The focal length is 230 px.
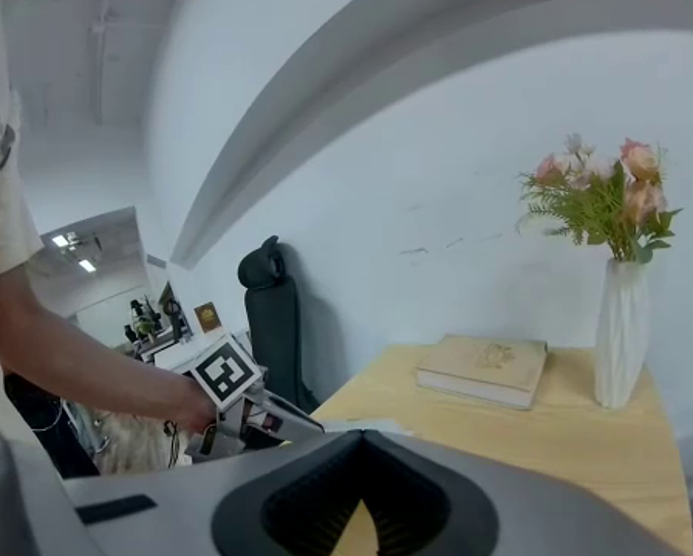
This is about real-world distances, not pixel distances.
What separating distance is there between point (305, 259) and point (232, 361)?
0.611 m

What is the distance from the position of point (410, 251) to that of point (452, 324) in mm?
204

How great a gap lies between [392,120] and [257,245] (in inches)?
30.95

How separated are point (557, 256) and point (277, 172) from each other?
86.7cm

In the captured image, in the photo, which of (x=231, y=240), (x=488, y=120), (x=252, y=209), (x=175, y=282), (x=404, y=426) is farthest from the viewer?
(x=175, y=282)

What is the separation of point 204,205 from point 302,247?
74.1 cm

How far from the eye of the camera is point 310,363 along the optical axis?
1.032 metres

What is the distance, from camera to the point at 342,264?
28.46 inches

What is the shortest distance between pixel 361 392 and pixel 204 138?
107.7 cm

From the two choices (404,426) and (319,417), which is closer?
(404,426)

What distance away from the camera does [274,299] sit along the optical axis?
849 millimetres

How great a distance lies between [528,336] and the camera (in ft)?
1.298

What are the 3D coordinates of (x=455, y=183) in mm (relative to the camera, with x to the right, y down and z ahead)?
(219, -201, 447)

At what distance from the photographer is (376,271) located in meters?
0.642

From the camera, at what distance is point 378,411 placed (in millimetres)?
388

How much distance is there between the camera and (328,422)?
34.4 cm

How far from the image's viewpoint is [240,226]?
1140mm

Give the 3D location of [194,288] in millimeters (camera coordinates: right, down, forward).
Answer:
(-1591, 68, 2259)

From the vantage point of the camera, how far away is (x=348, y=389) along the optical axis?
497mm

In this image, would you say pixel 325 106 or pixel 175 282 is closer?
pixel 325 106

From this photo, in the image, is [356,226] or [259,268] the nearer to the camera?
[356,226]

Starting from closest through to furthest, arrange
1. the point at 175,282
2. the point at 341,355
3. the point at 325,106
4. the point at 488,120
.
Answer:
the point at 488,120 → the point at 325,106 → the point at 341,355 → the point at 175,282

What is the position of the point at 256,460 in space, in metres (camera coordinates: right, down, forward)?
(-0.033, 0.061, 0.063)
